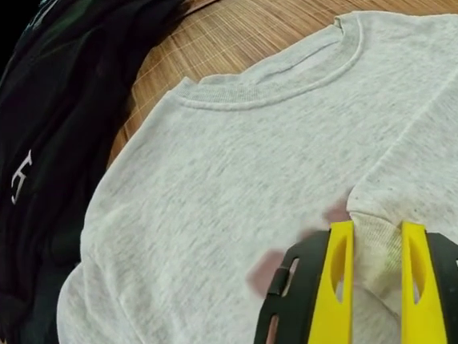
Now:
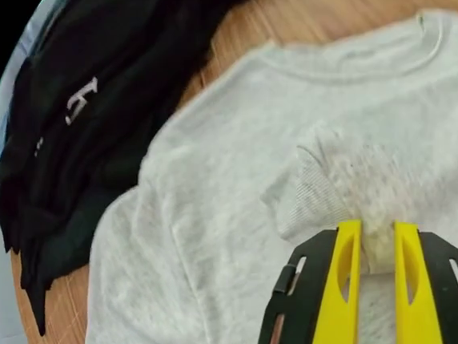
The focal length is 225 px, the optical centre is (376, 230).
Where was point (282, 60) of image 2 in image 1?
[197, 95]
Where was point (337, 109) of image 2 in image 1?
[260, 136]
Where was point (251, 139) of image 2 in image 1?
[178, 188]
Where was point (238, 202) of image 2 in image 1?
[176, 260]
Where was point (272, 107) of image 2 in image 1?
[194, 148]
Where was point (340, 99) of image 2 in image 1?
[263, 124]
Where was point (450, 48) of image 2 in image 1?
[374, 47]
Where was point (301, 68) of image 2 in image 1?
[218, 99]
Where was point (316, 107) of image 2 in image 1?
[238, 138]
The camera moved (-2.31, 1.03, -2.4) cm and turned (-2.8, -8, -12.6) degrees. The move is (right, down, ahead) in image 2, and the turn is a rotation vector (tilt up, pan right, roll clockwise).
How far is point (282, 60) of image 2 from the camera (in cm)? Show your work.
Same point in image 1: (197, 95)
Lens distortion: too large to triangulate
Depth ≈ 23.6 cm
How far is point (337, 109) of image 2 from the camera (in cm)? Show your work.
Same point in image 1: (260, 136)
Lens distortion: too large to triangulate
Depth ≈ 25.3 cm
